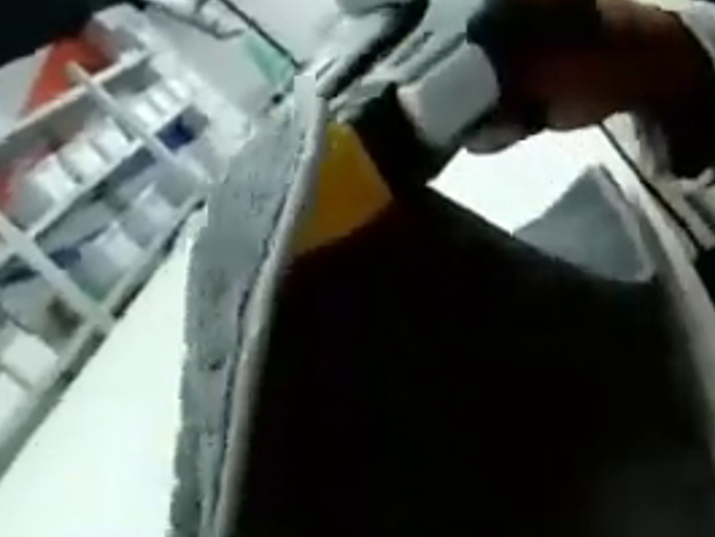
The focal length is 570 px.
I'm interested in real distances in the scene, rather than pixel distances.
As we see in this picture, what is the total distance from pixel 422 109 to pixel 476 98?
0.019 meters

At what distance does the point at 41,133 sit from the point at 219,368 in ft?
13.073

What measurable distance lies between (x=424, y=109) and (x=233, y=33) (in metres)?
2.251

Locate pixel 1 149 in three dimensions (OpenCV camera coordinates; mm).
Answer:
(-2024, -746, 2823)

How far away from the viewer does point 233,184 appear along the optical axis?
141mm

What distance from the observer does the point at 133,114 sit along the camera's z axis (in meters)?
3.720

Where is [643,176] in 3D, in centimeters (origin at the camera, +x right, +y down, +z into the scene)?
(17.4, -5.4, 30.6)

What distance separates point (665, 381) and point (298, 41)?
583.7cm

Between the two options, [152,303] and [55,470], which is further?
[152,303]

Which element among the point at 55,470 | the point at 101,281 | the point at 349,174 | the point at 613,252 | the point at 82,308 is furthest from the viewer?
the point at 101,281

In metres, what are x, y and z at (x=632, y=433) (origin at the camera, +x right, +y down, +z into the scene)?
(0.104, 0.055, 0.186)

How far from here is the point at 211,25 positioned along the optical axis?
206.6 cm

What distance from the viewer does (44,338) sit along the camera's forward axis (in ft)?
9.437

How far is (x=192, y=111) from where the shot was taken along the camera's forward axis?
4768 millimetres

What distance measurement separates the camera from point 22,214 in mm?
2924

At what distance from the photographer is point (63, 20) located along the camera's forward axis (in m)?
4.159

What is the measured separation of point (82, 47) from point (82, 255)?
2597 mm

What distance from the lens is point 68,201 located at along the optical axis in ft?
9.444

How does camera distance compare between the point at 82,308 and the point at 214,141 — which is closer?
the point at 82,308

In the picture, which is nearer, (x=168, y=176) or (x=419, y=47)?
(x=419, y=47)

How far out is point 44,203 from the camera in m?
2.892

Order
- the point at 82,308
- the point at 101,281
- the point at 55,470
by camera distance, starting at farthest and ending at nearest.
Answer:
the point at 101,281 > the point at 82,308 > the point at 55,470

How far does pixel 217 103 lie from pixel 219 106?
0.035 metres
